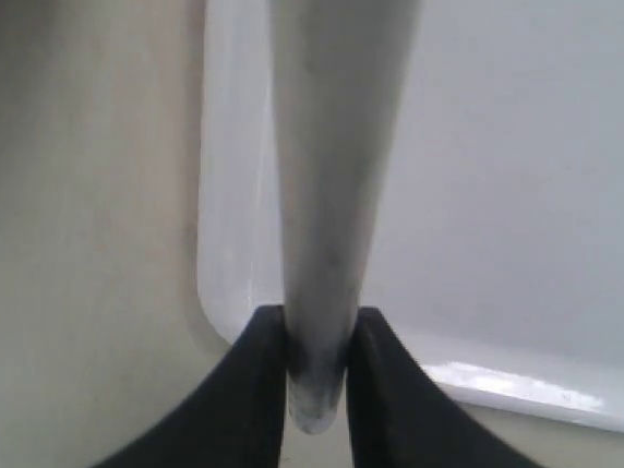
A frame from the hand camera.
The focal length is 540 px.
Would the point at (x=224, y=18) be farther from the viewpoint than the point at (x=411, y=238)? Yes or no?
no

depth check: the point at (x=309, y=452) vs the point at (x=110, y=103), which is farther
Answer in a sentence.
The point at (x=309, y=452) is deeper.

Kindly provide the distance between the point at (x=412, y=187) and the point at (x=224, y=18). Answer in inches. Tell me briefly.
approx 2.8 inches

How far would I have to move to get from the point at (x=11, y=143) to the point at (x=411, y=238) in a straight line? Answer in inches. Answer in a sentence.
The distance is about 5.1 inches.

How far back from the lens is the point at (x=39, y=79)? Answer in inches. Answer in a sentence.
That's 6.2 inches.

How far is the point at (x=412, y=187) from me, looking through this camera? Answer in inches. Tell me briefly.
Depth: 6.2 inches.

